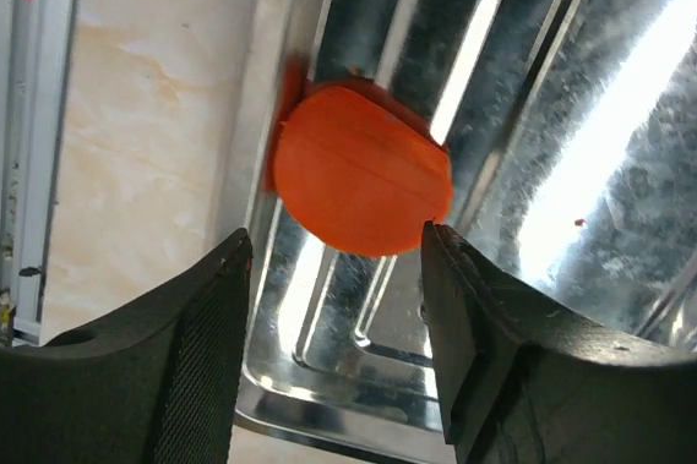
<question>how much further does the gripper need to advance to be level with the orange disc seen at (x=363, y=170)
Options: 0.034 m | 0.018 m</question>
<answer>0.034 m</answer>
